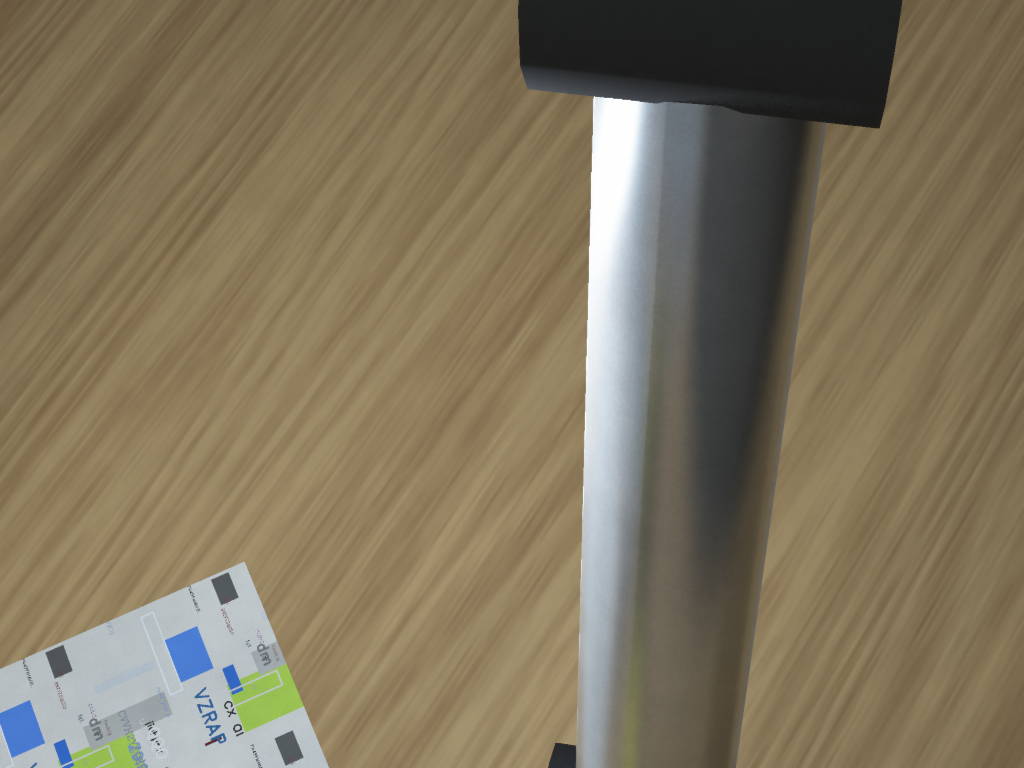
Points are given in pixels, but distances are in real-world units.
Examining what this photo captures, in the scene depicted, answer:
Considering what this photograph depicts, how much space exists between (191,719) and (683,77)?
1.727 feet

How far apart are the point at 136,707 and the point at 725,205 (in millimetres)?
505

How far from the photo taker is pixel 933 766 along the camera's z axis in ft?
2.66

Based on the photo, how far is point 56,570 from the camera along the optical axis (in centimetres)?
87.0

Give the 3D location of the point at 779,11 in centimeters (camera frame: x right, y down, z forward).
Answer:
(4.9, -6.8, 36.6)

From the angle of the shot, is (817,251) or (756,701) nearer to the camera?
(756,701)

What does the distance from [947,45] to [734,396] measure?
1.748 ft

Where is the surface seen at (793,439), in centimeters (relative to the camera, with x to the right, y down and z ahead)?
(12.2, 2.4, 87.1)

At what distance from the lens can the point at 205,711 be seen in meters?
0.84

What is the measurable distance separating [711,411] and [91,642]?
465 mm

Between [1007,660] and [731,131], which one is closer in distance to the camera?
[731,131]

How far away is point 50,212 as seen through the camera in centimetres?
94.0

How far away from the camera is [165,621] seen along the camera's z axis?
33.74 inches

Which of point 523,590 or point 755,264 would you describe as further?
point 523,590

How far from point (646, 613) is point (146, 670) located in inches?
15.04

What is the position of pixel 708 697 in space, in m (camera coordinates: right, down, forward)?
(0.054, 0.086, 0.554)

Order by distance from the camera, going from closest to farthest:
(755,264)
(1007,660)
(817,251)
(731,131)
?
(731,131) < (755,264) < (1007,660) < (817,251)

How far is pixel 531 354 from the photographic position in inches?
35.23

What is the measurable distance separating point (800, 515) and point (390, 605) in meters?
0.18

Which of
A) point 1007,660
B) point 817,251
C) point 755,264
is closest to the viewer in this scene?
point 755,264

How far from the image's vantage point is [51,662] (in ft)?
2.80

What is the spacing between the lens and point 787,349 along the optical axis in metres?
0.46

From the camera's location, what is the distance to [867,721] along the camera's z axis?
0.82 metres
